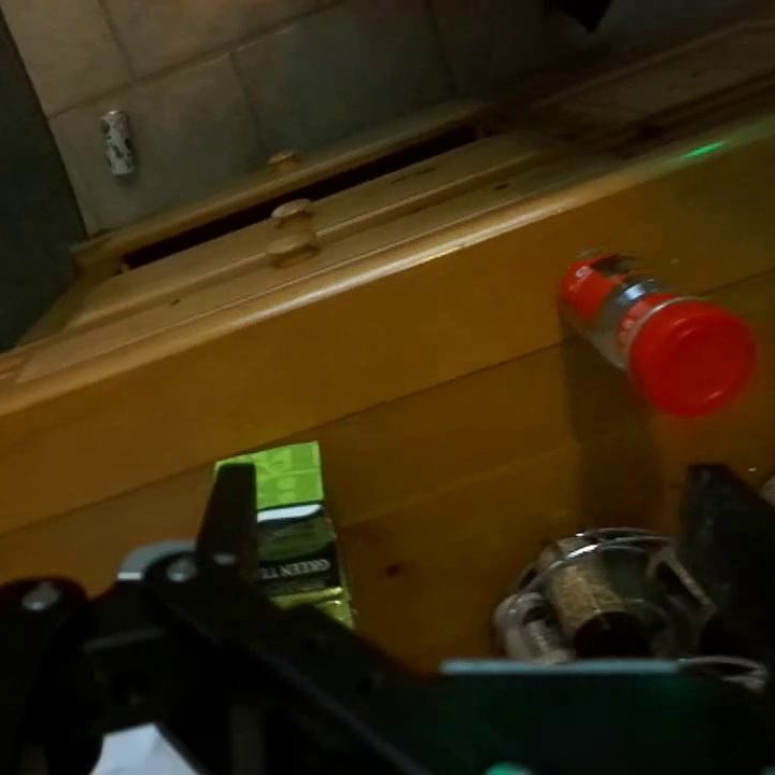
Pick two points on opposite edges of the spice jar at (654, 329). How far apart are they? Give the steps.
Real size ~ 4.7 cm
Endpoints: (630, 376), (675, 292)
Size in the image = sqrt((675 - 630)**2 + (376 - 292)**2) = 95 px
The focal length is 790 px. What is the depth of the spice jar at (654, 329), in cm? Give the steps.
Depth = focal length * real size / size in the image = 790 * 4.7 / 95 = 39.1 cm
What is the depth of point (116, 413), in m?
0.514
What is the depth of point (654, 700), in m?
0.091
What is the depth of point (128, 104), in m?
1.272
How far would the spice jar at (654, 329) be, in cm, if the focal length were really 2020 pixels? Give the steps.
Depth = focal length * real size / size in the image = 2020 * 4.7 / 95 = 99.9 cm
